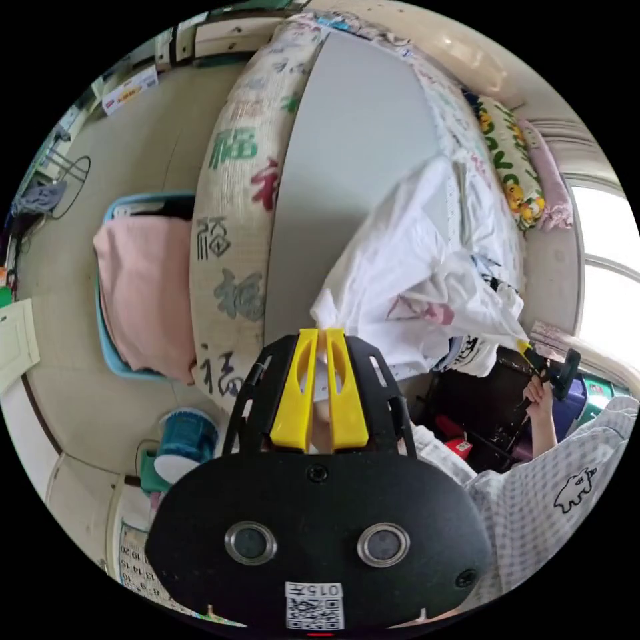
Find the distance between the point at x=357, y=165 and the camera. [m]
About 0.326 m from the camera.
Checking: how far is the point at x=304, y=220 from my camera right now (m)?
0.315 m from the camera.
Of the point at x=459, y=403 and the point at x=217, y=221, which has the smaller depth?
Going with the point at x=217, y=221.
Tell me if the point at x=460, y=433 is nearer to the camera than 0.4 m. Write 1 for yes and 0 for no.
0
i need the depth for the point at x=242, y=227
[m]
Estimated at 0.290 m.
Camera-to-point at x=283, y=213 range (m)?
Somewhere near 0.300 m.
What distance is there between the point at x=357, y=165 and the point at x=304, y=220 (m)?
Roughly 0.200 m in a straight line.
Measure the straight-line distance from the point at x=460, y=433 to the point at x=459, y=403. [m]
Roughly 0.360 m in a straight line.
